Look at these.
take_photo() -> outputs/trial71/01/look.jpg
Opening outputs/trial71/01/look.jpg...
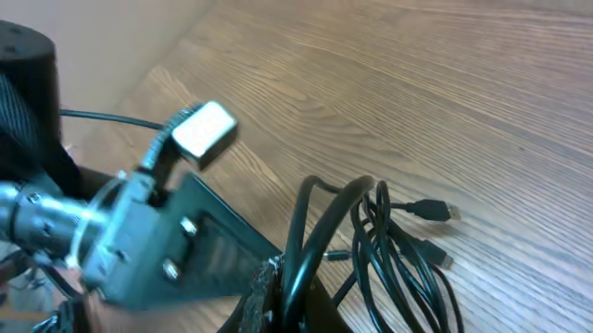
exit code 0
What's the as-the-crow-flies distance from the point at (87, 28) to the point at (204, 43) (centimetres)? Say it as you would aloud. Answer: twenty-four centimetres
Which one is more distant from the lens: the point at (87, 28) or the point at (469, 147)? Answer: the point at (87, 28)
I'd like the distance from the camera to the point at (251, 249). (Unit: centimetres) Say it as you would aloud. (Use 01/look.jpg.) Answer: sixteen centimetres
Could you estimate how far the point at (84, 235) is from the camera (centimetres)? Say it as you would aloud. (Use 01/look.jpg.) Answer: seventeen centimetres
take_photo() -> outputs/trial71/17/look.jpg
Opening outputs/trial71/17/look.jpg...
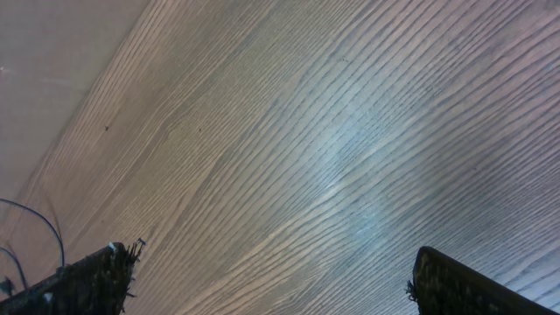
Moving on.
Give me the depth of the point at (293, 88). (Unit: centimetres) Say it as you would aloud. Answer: thirty-four centimetres
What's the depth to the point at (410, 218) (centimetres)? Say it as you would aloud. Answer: twenty-nine centimetres
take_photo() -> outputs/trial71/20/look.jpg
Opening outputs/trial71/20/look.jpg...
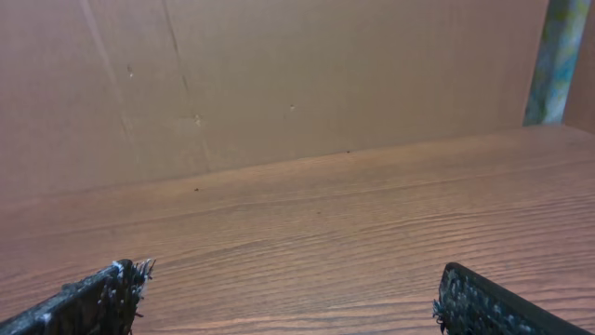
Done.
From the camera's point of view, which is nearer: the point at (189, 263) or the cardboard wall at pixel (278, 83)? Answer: the point at (189, 263)
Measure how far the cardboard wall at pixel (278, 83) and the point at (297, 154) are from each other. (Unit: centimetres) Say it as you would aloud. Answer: fifteen centimetres
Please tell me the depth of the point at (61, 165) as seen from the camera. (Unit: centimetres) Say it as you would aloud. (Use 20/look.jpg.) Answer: sixty-four centimetres
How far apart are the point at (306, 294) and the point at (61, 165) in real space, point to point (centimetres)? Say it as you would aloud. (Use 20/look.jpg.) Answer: sixty-two centimetres
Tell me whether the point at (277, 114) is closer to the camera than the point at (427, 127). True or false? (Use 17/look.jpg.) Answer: false
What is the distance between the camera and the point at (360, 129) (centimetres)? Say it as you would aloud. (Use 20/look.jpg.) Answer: sixty-one centimetres
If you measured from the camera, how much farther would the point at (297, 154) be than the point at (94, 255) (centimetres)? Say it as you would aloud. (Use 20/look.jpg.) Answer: nineteen centimetres
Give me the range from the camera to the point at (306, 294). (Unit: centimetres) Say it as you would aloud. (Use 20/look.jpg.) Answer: thirty-two centimetres
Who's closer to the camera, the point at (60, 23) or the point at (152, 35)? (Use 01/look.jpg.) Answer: the point at (60, 23)
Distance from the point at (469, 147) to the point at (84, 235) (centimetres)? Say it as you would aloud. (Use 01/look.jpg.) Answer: thirty-six centimetres
